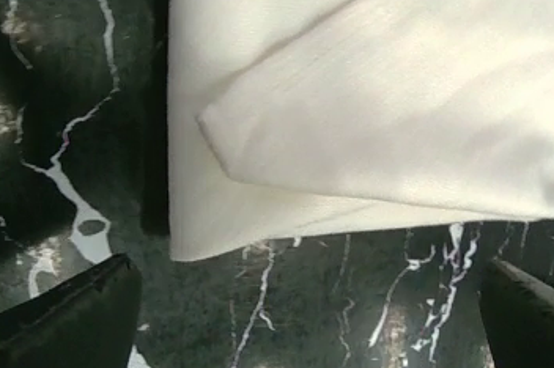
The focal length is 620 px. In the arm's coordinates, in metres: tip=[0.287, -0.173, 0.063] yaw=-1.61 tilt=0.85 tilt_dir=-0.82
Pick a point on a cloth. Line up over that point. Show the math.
Cloth: pixel (419, 0)
Where the gripper would land: (222, 226)
Offset right in the image ≈ 0.081 m
Offset up in the image ≈ 0.064 m
Image right, in the arm's axes = (cos(yaw), sin(yaw)) = (cos(-1.61), sin(-1.61)) = (-0.039, -0.999)
Image up, in the arm's axes = (-sin(yaw), cos(yaw)) = (0.999, -0.039)
Move = offset right · image right + offset up · image up = 0.081 · (-0.039, -0.999) + 0.064 · (0.999, -0.039) = (0.061, -0.083) m
New position = tip + move = (0.287, -0.173) + (0.061, -0.083) = (0.348, -0.256) m
Distance to move = √(0.061² + (-0.083)²) = 0.103 m
Already lined up (within 0.02 m)? 0.103 ≥ 0.02, so no
